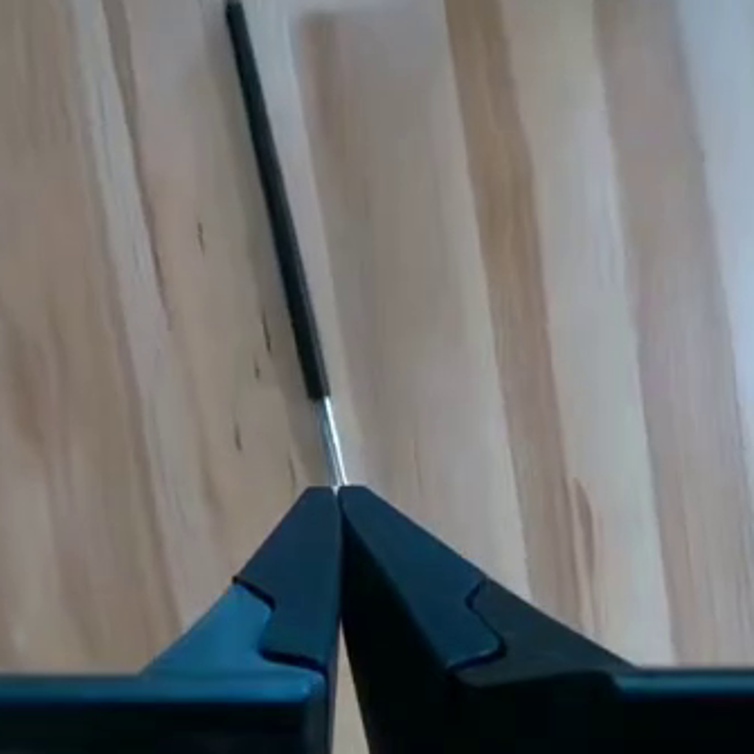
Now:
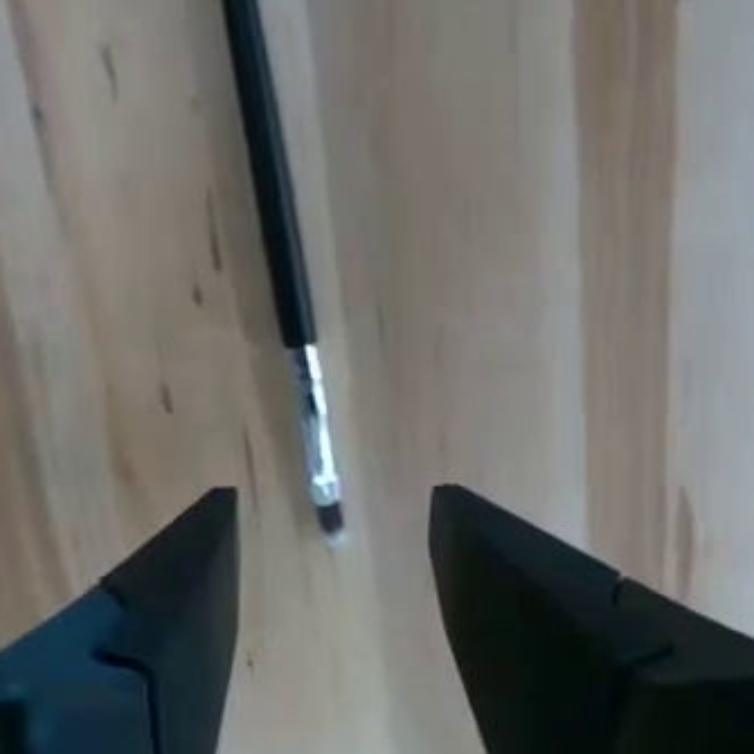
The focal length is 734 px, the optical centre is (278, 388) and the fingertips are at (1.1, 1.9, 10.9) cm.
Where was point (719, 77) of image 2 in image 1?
[561, 211]
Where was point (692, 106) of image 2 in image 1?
[547, 228]
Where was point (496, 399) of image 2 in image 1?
[449, 425]
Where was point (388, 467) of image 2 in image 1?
[382, 476]
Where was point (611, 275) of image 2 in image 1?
[512, 337]
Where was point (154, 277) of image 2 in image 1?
[228, 359]
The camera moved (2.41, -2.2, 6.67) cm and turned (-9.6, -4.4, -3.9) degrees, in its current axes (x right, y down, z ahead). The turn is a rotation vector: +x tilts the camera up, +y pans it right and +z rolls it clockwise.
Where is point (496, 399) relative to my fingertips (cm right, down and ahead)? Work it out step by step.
Same point in image 1: (449, 425)
Lens distortion: small
Without the rotation = (449, 425) rotated by (9.6, 4.4, 3.9) degrees = (512, 315)
Parallax in y = 315 - 399 = -84 px
Pixels from centre = 315 - 388 = -73 px
Depth = (focal length × move down - pixels from centre × move ahead) / parallax = (734 × (-2.2) - (-73) × 6.67) / (-84) = (-1614.8 - (-486.91)) / (-84) = -1127.89 / (-84) = 13.4 cm
Right of the camera = (x - centre x) × depth / focal length = (496 - 278) × 13.4 / 734 = 4.0 cm
Down from the camera = (y - centre y) × depth / focal length = (399 - 388) × 13.4 / 734 = 0.2 cm
Offset = (right, down, depth) - fingertips = (4.0, 0.2, 13.4) - (1.1, 1.9, 10.9) = (2.9, -1.7, 2.5) cm
Would closing now pinch that exact spot? no
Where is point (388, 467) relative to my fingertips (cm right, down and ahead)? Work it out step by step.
Same point in image 1: (382, 476)
Lens distortion: small
Without the rotation = (382, 476) rotated by (9.6, 4.4, 3.9) degrees = (437, 362)
Parallax in y = 362 - 467 = -105 px
Pixels from centre = 362 - 388 = -26 px
Depth = (focal length × move down - pixels from centre × move ahead) / parallax = (734 × (-2.2) - (-26) × 6.67) / (-105) = (-1614.8 - (-173.42)) / (-105) = -1441.38 / (-105) = 13.7 cm
Right of the camera = (x - centre x) × depth / focal length = (388 - 278) × 13.7 / 734 = 2.1 cm
Down from the camera = (y - centre y) × depth / focal length = (467 - 388) × 13.7 / 734 = 1.5 cm
Offset = (right, down, depth) - fingertips = (2.1, 1.5, 13.7) - (1.1, 1.9, 10.9) = (1.0, -0.4, 2.8) cm
Would closing now pinch that exact spot? no
